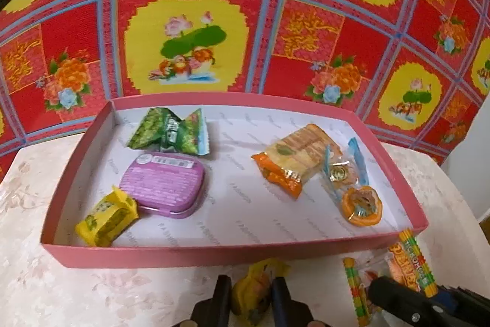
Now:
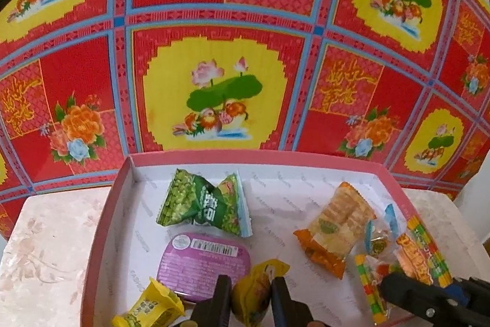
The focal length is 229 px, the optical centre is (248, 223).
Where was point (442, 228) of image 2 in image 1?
[420, 180]
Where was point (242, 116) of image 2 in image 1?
[209, 61]
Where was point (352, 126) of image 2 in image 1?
[317, 71]
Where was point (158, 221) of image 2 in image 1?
[128, 145]
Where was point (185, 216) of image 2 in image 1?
[151, 140]
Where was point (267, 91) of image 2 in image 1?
[231, 39]
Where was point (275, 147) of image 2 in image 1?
[242, 90]
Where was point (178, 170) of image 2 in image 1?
[151, 109]
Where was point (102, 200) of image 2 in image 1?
hidden
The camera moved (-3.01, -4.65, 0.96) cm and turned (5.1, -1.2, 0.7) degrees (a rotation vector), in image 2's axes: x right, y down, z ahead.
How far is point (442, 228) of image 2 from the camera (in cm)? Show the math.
Same point in image 1: (420, 180)
Lens distortion: too large to triangulate
Depth by eye ≈ 23.2 cm
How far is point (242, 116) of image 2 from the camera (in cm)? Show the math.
Same point in image 1: (209, 61)
Lens distortion: too large to triangulate
Depth by eye ≈ 18.1 cm
